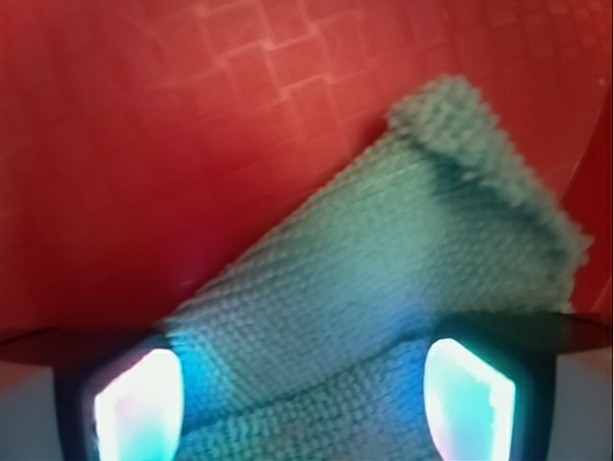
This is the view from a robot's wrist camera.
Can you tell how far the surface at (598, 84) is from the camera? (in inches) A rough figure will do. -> 3 inches.
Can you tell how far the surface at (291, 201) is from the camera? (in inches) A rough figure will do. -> 3 inches.
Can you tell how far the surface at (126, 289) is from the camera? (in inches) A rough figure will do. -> 3 inches.
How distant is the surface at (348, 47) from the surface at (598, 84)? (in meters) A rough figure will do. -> 0.07 meters.
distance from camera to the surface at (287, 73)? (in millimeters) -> 65 millimeters.
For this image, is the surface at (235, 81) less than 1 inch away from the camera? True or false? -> False.
